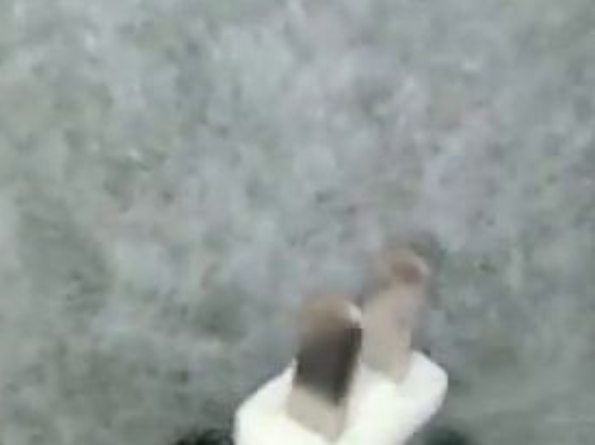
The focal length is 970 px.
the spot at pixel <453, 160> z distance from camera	11 cm
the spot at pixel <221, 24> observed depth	10 cm
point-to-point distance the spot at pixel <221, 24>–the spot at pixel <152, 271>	3 cm
